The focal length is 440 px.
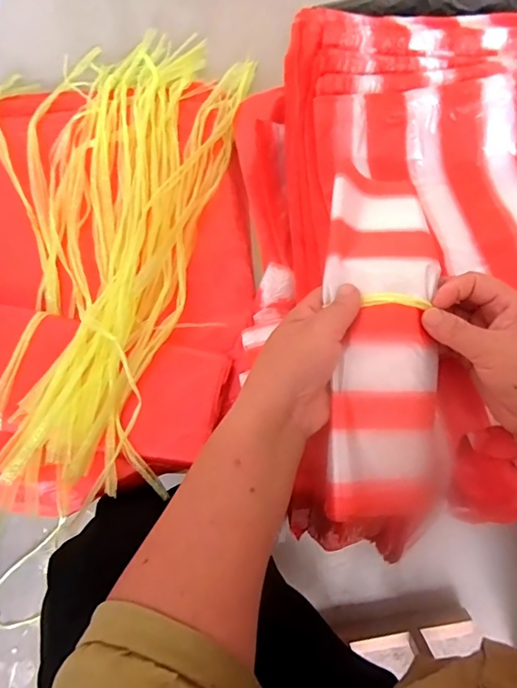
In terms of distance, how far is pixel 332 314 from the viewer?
0.319m

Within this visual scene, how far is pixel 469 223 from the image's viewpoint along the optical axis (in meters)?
0.433

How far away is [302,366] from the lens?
11.68 inches

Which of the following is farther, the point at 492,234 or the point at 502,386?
the point at 492,234

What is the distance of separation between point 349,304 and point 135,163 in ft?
0.970

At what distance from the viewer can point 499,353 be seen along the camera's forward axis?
318 mm

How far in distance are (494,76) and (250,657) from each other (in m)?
0.523

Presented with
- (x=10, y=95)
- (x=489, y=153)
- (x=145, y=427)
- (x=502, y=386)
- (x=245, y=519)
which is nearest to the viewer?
(x=245, y=519)

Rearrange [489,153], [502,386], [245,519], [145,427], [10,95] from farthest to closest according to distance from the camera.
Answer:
[10,95] → [489,153] → [145,427] → [502,386] → [245,519]

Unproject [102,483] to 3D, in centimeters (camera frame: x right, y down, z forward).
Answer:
(-13.7, 12.3, 38.7)

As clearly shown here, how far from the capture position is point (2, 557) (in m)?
0.747

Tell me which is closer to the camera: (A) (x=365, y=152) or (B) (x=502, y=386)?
(B) (x=502, y=386)

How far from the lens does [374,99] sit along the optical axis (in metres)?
0.413

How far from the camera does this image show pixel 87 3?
668 mm

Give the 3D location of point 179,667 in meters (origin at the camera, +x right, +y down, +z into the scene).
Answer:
(-0.043, 0.173, 0.236)

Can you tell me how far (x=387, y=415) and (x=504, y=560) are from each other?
65.3cm

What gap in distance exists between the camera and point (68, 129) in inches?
19.38

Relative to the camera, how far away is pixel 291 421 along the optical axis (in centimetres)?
29.8

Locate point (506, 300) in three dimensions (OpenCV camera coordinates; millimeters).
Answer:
(184, -33, 327)

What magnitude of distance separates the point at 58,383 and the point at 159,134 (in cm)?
29.4

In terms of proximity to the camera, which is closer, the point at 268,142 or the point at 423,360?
the point at 423,360

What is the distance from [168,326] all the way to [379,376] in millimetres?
206

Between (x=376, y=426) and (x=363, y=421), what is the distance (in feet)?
0.036
